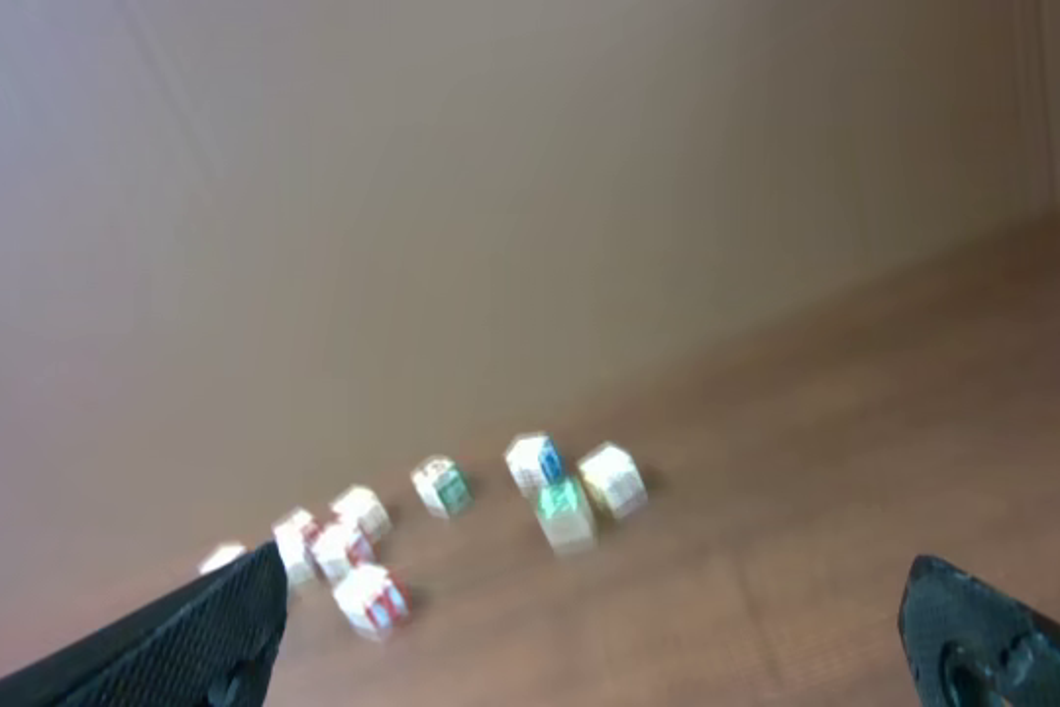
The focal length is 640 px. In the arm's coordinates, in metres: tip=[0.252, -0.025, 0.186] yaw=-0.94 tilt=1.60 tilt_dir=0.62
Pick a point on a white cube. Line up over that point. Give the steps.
White cube: at (371, 599)
Where the gripper would land: below the picture
Gap right in the picture ≈ -0.227 m
Gap up in the picture ≈ 0.252 m
Picture right, in the arm's axes = (cos(yaw), sin(yaw)) = (cos(-0.94), sin(-0.94)) = (0.590, -0.808)
Picture up, in the arm's axes = (-sin(yaw), cos(yaw)) = (0.808, 0.590)
Move = gap right × picture right + gap up × picture up = -0.227 × (0.590, -0.808) + 0.252 × (0.808, 0.590) = (0.070, 0.332) m
Goal = tip + move = (0.252, -0.025) + (0.070, 0.332) = (0.322, 0.307) m
Distance to move = √(0.070² + 0.332²) = 0.339 m
Lined up to begin with (within 0.02 m)? 0.339 ≥ 0.02, so no
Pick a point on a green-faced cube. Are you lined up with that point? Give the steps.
Green-faced cube: at (564, 511)
Where the gripper would land: below the picture
Gap right in the picture ≈ -0.089 m
Gap up in the picture ≈ 0.279 m
Picture right, in the arm's axes = (cos(yaw), sin(yaw)) = (cos(-0.94), sin(-0.94)) = (0.590, -0.808)
Picture up, in the arm's axes = (-sin(yaw), cos(yaw)) = (0.808, 0.590)
Move = gap right × picture right + gap up × picture up = -0.089 × (0.590, -0.808) + 0.279 × (0.808, 0.590) = (0.173, 0.237) m
Goal = tip + move = (0.252, -0.025) + (0.173, 0.237) = (0.425, 0.212) m
Distance to move = √(0.173² + 0.237²) = 0.293 m
Lined up (within 0.02 m)? 0.293 ≥ 0.02, so no
